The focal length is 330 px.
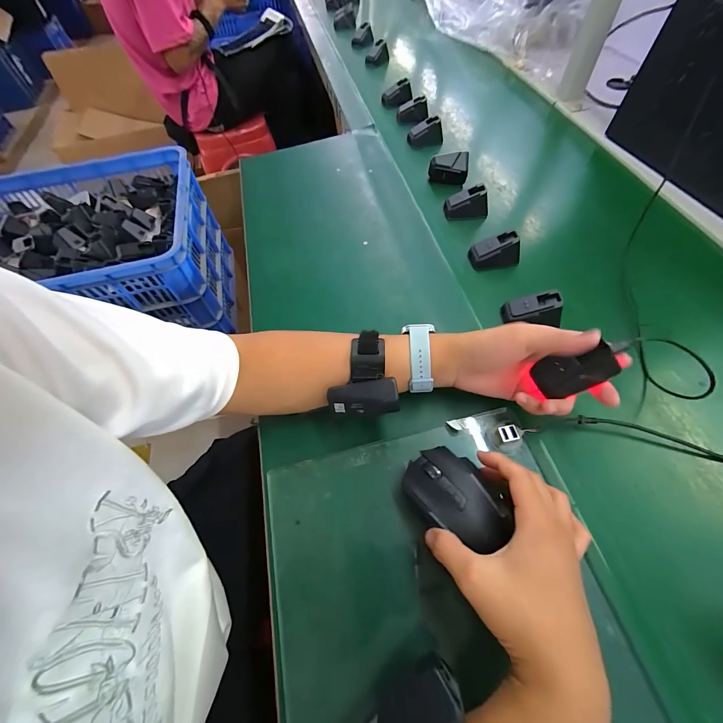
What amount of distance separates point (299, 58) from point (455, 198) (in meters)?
1.131

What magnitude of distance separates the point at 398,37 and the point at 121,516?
1708 mm

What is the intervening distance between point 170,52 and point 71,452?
1.352 m

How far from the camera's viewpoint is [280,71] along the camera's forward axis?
1250 mm

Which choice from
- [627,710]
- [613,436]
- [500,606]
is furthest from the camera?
[613,436]

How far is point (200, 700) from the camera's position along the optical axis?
31.2 centimetres

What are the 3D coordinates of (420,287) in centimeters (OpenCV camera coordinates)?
(8.3, -10.5, 46.3)

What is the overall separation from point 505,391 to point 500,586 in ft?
0.611

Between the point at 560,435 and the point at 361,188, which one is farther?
the point at 361,188

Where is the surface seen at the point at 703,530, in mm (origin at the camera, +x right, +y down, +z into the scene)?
(317, 156, 304)

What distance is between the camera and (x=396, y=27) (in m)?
1.252

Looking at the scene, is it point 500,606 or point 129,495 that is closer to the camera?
point 500,606

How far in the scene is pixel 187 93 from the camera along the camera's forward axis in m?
1.146

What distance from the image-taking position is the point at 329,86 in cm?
85.0

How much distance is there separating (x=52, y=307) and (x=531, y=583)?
35.6 cm

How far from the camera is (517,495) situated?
10.17 inches

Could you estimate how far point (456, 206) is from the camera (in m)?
0.529

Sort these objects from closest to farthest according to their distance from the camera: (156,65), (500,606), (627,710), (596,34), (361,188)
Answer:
(500,606) < (627,710) < (361,188) < (596,34) < (156,65)

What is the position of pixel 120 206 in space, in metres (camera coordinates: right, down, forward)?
(-0.559, -0.360, 0.761)

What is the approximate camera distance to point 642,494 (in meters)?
0.326

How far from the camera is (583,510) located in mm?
321

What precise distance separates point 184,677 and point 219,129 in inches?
61.85

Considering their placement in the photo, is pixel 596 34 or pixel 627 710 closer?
pixel 627 710
